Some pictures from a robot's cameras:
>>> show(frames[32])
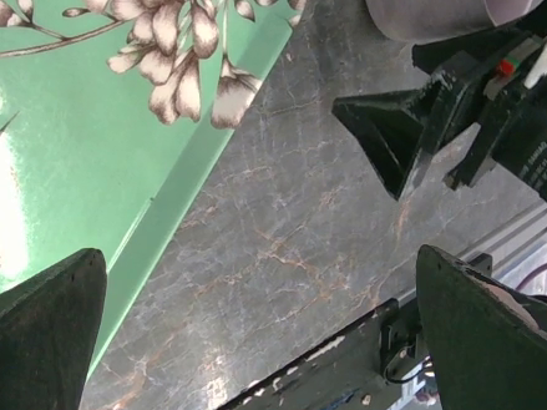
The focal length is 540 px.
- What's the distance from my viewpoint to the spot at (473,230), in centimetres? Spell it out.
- Fifty-eight centimetres.
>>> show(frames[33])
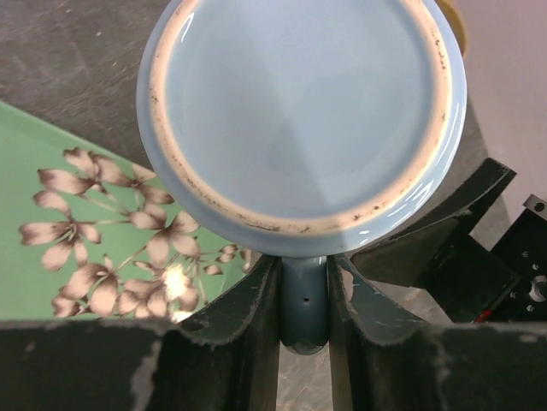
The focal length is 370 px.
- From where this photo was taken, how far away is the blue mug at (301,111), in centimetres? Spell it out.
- Ten centimetres.
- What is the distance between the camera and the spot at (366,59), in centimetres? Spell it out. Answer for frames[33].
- Ten centimetres.
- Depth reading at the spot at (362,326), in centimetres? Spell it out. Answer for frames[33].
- Seven centimetres.
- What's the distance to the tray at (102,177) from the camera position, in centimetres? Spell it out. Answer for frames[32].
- Twenty-seven centimetres.
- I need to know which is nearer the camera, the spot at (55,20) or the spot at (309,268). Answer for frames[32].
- The spot at (55,20).
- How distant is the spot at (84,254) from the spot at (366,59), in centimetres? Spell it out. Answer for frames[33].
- Twenty-seven centimetres.
